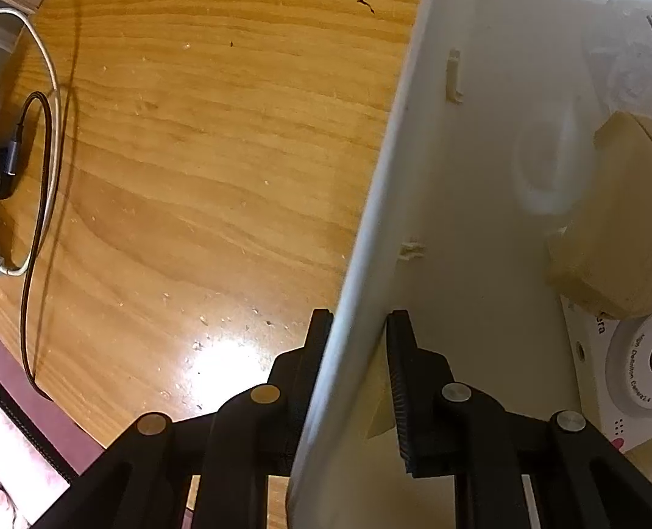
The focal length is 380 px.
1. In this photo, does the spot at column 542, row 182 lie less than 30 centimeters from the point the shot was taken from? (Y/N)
Y
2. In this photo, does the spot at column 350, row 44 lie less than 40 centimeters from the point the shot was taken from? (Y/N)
Y
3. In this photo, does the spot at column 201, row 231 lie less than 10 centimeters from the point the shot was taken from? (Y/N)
N
